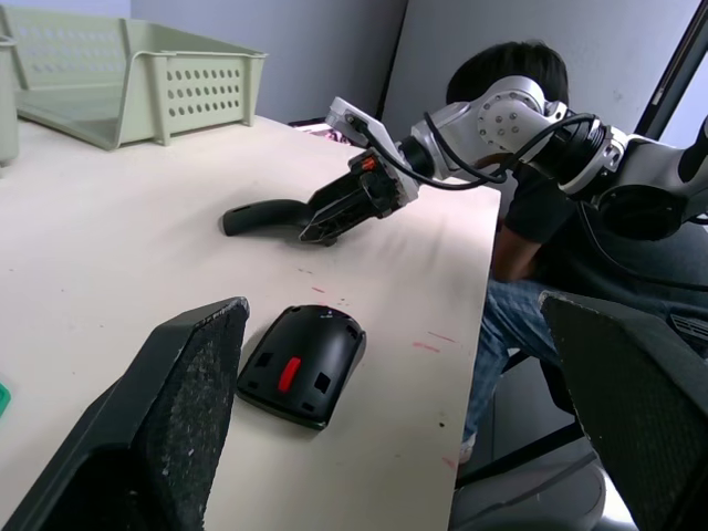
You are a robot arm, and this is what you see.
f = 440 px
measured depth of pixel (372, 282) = 15.0 inches
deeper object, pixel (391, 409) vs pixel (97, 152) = Pixel (97, 152)
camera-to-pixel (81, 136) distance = 20.4 inches
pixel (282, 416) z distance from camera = 9.1 inches
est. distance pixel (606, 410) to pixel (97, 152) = 22.4 inches
